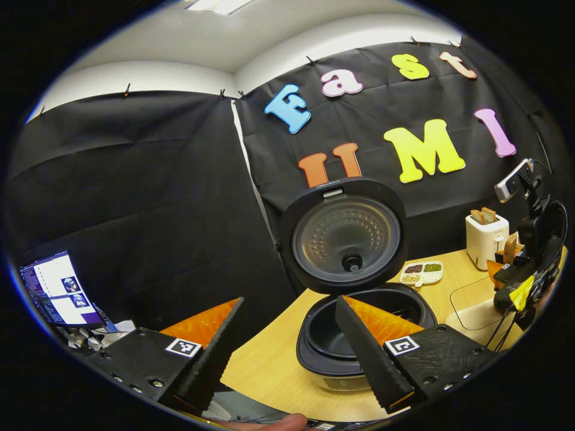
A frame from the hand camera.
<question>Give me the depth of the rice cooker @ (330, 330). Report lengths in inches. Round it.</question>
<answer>12 inches</answer>
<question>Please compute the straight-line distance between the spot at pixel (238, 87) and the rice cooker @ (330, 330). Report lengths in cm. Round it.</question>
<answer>225 centimetres</answer>
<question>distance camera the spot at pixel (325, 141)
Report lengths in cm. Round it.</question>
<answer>89 centimetres</answer>
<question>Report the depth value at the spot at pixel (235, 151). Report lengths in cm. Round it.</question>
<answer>105 centimetres</answer>
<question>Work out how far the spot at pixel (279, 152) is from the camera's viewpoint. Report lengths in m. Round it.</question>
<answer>1.03 metres</answer>
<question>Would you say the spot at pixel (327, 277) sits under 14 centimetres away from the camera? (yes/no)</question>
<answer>no</answer>
